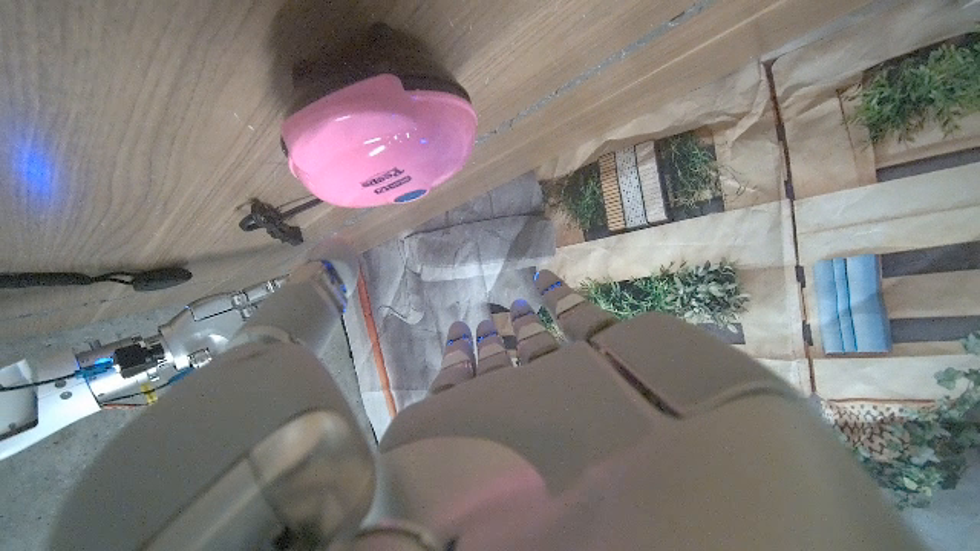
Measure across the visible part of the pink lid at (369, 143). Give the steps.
Real size ≈ 10.7 cm
Edges: (290, 162), (475, 118)
Apparent size = √((475 - 290)² + (162 - 118)²) = 190 px
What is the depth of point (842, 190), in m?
0.430
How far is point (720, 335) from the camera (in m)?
0.536
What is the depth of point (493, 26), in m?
0.223
